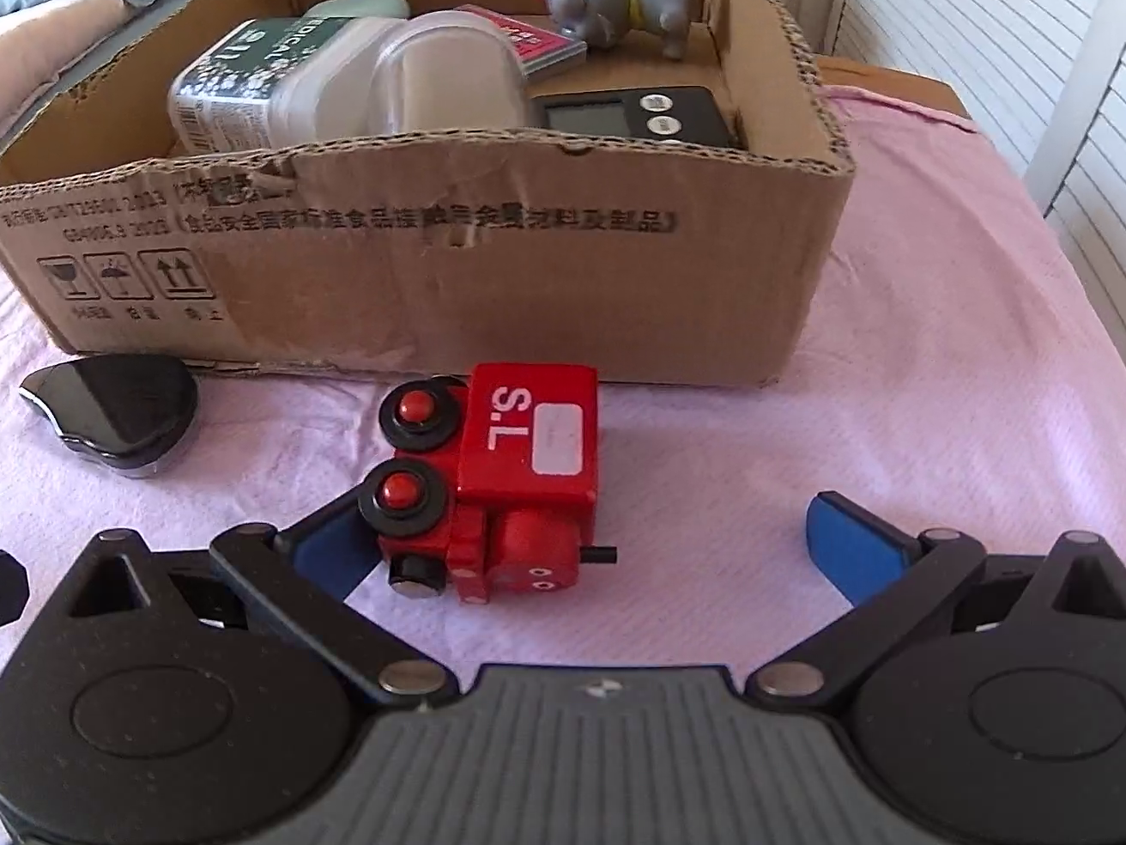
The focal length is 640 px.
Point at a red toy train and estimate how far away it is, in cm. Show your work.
Position in the image: (484, 501)
Edges: (362, 496), (596, 472)
Size in pixels = sqrt((596 - 362)**2 + (496 - 472)**2) = 235 px
Physical size ~ 4.4 cm
Distance = focal length * physical size / size in pixels = 640 * 4.4 / 235 = 12.0 cm
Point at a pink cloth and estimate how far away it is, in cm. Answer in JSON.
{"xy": [956, 385], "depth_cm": 18.0}
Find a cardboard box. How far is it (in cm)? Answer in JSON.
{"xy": [451, 249], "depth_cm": 13.5}
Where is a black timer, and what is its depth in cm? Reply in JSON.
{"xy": [684, 113], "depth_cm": 21.8}
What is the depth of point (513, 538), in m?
0.111
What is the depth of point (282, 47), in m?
0.190
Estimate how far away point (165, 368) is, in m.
0.164
